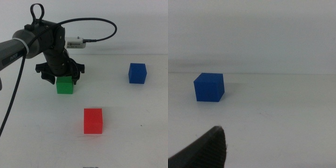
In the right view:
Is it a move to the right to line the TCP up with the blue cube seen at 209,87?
nope
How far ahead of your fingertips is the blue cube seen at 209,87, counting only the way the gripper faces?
13.6 in
